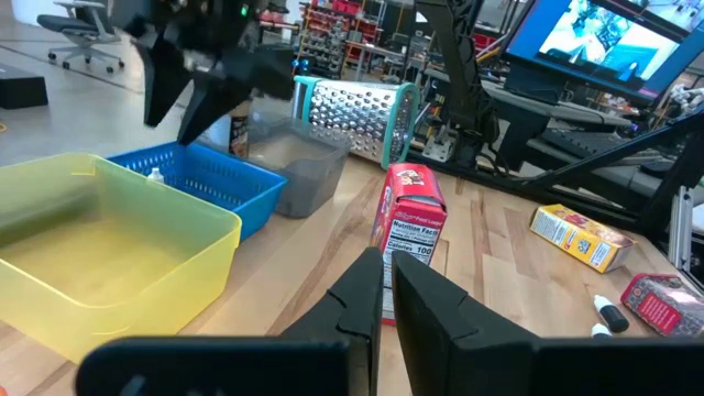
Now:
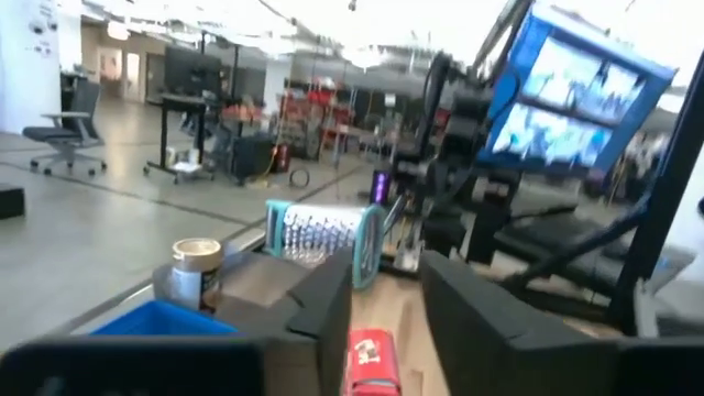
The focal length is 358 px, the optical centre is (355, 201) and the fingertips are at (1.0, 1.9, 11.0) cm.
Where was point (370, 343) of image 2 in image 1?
[413, 172]
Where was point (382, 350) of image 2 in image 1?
[425, 178]
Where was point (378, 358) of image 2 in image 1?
[422, 182]
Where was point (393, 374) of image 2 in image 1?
[437, 194]
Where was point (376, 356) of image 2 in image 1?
[420, 181]
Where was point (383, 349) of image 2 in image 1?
[426, 177]
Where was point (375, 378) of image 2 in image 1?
[419, 195]
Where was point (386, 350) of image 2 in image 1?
[429, 178]
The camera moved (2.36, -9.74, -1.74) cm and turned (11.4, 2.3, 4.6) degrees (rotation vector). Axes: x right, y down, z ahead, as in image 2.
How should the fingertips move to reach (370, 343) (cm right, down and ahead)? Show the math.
Match in image 1: (413, 172)
Lens distortion: small
With the camera's turn undone = (413, 172) rotated by (-11.4, -2.3, -4.6) degrees = (399, 239)
Shift in y = 239 - 343 = -104 px
Pixels from centre = 239 - 201 = 38 px
Depth = (focal length × move down - pixels from centre × move ahead) / shift = (358 × (-9.74) - 38 × (-1.74)) / (-104) = (-3486.92 - (-66.12)) / (-104) = -3420.8 / (-104) = 32.9 cm
Right of the camera ≈ 1.4 cm
Down from the camera ≈ 13.2 cm
From the fingertips = (right, down, depth) - fingertips = (1.4, 13.2, 32.9) - (1.0, 1.9, 11.0) = (0.4, 11.3, 21.9) cm
Between the fingers? no
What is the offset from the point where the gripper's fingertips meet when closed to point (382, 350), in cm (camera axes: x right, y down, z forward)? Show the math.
Match in image 1: (425, 178)
Lens distortion: small
With the camera's turn undone = (425, 178) rotated by (-11.4, -2.3, -4.6) degrees = (411, 244)
Shift in y = 244 - 350 = -106 px
Pixels from centre = 244 - 201 = 43 px
Depth = (focal length × move down - pixels from centre × move ahead) / shift = (358 × (-9.74) - 43 × (-1.74)) / (-106) = (-3486.92 - (-74.82)) / (-106) = -3412.1 / (-106) = 32.2 cm
Right of the camera ≈ 2.5 cm
Down from the camera ≈ 13.6 cm
From the fingertips = (right, down, depth) - fingertips = (2.5, 13.6, 32.2) - (1.0, 1.9, 11.0) = (1.5, 11.7, 21.2) cm
Between the fingers? no
